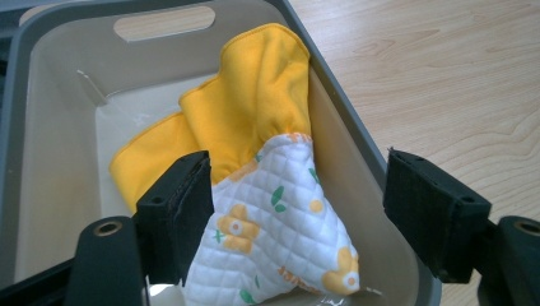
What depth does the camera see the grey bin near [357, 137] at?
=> roughly 0.169 m
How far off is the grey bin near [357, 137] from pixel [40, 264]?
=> roughly 0.187 m
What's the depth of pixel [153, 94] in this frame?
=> roughly 0.273 m
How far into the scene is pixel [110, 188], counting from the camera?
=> roughly 0.226 m
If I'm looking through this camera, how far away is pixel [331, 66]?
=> roughly 0.314 m
